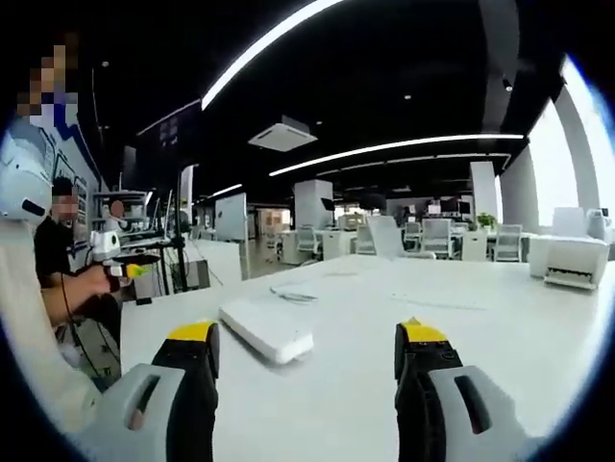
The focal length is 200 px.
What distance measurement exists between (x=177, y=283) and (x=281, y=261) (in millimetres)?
3435

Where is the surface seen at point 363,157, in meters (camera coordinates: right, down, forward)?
(1.443, -1.948, 4.762)

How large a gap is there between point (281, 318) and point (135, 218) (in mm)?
4732

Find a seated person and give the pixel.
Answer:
(59, 245)

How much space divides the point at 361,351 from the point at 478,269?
2.410ft

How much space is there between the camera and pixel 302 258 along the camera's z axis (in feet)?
14.775

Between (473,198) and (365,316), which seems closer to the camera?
(365,316)

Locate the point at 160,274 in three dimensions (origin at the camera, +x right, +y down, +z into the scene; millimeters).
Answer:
(-1337, 374, 1480)

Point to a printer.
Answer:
[575,258]

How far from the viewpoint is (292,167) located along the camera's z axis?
4.729 metres

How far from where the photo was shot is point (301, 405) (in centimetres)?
16.5

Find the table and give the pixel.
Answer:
(500,318)

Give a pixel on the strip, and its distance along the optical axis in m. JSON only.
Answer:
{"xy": [267, 330], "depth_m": 0.280}

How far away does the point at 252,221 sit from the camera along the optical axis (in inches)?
207.58

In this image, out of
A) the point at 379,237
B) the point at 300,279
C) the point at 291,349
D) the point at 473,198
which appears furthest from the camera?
the point at 473,198

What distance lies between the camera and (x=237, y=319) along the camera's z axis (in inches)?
12.61

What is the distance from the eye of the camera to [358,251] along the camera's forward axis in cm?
366.0

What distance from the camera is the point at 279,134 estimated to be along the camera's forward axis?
10.186ft

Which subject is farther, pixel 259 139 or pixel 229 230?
pixel 259 139

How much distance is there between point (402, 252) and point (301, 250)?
2.908 meters

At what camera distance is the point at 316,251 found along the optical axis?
13.401 ft
